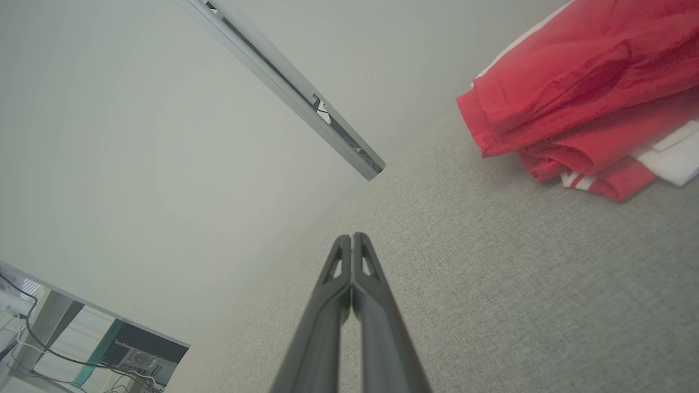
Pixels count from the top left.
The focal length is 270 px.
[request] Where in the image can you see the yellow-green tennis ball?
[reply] I can't tell, because I don't see any yellow-green tennis ball.
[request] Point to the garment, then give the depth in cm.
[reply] 584,92, 16.7 cm
